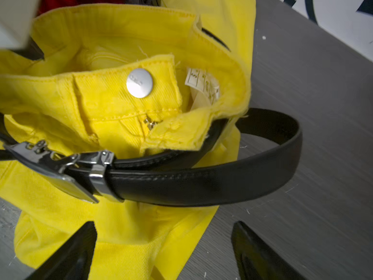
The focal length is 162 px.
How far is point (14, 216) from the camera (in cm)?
20.9
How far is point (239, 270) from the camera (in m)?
0.09
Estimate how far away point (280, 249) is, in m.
0.22
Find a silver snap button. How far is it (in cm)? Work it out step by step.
Position in the image: (139, 83)
Opposite edges: (126, 83), (153, 83)
Size in the image = 153 - 126 = 27 px
Real size ~ 1.9 cm
Depth = focal length * real size / size in the image = 162 * 1.9 / 27 = 11.4 cm
